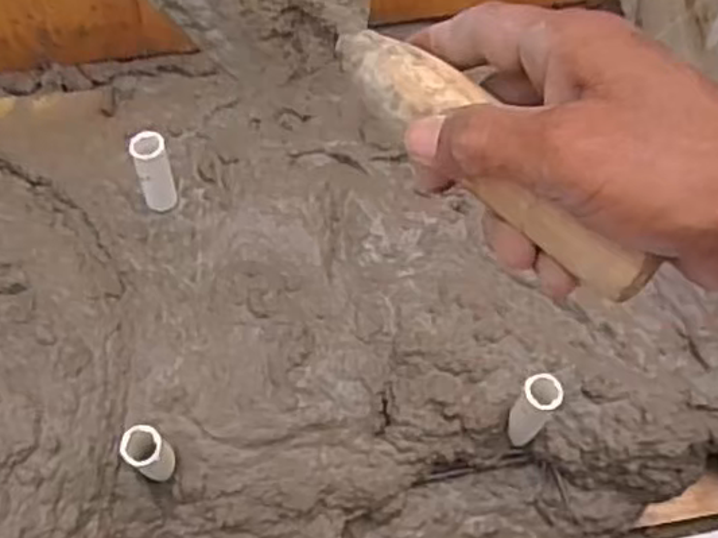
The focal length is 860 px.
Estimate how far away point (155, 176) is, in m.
0.580
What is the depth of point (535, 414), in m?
0.546
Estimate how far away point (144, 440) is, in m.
0.514
